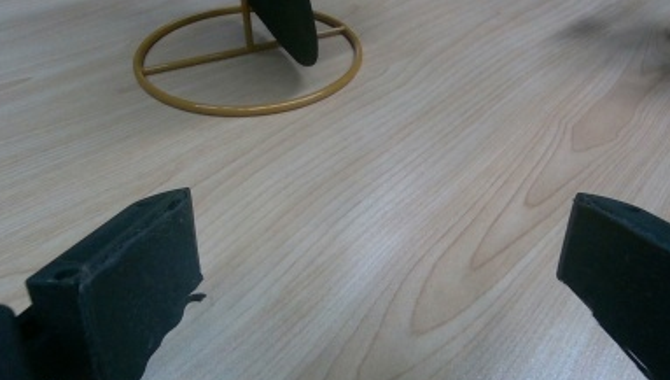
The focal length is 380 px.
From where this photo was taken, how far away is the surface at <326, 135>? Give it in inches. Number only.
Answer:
8.3
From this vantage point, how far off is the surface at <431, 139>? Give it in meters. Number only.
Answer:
0.211
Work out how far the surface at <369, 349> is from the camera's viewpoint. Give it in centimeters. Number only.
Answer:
13.0
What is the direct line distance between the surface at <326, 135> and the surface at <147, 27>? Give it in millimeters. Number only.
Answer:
199
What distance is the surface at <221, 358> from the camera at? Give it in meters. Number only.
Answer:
0.127
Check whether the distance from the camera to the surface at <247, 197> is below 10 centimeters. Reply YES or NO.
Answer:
NO
